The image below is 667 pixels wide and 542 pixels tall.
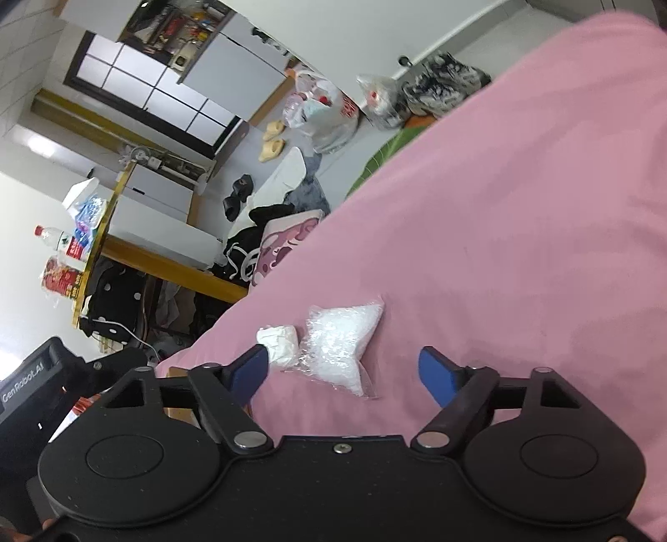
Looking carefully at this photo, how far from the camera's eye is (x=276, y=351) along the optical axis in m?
0.28

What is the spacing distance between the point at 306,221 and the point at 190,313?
0.85 m

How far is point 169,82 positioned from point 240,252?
2164 mm

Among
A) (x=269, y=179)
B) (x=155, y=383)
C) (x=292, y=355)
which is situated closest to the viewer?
(x=155, y=383)

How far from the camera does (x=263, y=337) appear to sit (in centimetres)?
28.9

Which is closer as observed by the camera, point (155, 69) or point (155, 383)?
point (155, 383)

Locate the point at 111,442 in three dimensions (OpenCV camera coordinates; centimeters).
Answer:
(-4.9, 3.5, 4.5)

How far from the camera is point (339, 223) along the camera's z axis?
308 mm

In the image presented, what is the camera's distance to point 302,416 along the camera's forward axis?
25.9cm

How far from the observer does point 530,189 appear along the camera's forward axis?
17.4 centimetres

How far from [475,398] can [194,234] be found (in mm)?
1836

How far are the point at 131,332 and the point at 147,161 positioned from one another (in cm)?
195.7

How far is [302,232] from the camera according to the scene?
3.470 ft

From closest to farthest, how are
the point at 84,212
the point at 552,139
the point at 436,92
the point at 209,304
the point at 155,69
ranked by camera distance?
the point at 552,139 < the point at 84,212 < the point at 436,92 < the point at 209,304 < the point at 155,69

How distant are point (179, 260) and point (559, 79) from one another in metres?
1.70

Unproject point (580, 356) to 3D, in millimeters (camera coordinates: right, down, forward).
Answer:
(127, 43, 126)

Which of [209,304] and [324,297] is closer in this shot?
[324,297]

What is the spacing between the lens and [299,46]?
0.91 meters

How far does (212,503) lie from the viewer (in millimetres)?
38

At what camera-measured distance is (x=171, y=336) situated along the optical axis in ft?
4.05

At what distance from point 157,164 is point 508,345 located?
10.011 ft

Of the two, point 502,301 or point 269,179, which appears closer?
point 502,301

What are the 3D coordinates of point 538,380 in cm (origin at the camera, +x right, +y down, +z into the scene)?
(5.9, 3.1, 7.6)
